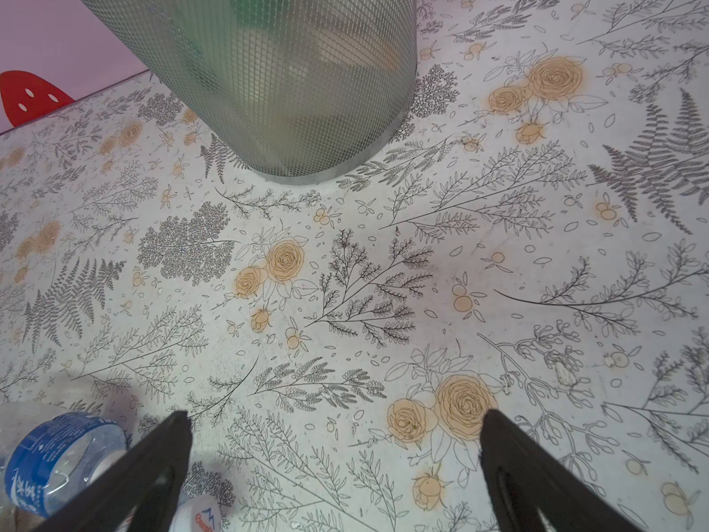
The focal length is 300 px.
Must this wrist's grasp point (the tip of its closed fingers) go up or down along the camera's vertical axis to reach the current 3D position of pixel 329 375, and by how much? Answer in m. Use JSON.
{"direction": "down", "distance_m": 0.032}

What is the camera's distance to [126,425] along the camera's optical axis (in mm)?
267

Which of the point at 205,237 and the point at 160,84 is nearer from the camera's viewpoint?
the point at 205,237

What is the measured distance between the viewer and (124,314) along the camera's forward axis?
307 millimetres

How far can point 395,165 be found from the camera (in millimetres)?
282

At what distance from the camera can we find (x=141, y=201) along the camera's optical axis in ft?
1.16

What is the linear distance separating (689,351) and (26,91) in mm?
895

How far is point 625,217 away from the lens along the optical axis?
223 millimetres

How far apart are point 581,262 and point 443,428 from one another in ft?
0.48

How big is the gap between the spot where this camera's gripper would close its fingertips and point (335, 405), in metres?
0.14

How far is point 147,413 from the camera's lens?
0.871 feet

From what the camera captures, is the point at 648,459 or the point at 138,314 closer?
the point at 648,459

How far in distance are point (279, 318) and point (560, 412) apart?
212 mm

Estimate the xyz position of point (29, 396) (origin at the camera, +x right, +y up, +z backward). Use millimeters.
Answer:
(-358, -134, -306)

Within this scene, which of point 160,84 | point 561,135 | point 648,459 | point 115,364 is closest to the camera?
point 648,459

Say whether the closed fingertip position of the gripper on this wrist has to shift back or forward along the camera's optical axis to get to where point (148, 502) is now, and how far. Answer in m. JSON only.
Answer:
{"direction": "back", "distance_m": 0.018}

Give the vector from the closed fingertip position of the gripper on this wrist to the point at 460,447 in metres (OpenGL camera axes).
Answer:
(0.075, -0.063, -0.108)

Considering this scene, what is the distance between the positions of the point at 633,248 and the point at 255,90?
0.28 meters

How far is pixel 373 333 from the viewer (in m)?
0.24

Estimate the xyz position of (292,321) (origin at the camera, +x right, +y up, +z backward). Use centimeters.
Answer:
(-5.5, -4.5, -25.9)

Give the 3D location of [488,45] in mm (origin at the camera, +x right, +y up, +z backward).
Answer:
(130, 201, -297)

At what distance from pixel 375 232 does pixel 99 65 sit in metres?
0.56

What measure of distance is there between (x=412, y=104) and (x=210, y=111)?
0.19 metres

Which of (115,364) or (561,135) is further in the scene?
(115,364)

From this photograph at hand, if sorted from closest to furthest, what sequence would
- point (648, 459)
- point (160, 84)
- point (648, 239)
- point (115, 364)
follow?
point (648, 459)
point (648, 239)
point (115, 364)
point (160, 84)

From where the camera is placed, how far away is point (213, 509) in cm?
20.9

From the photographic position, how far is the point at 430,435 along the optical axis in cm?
21.0
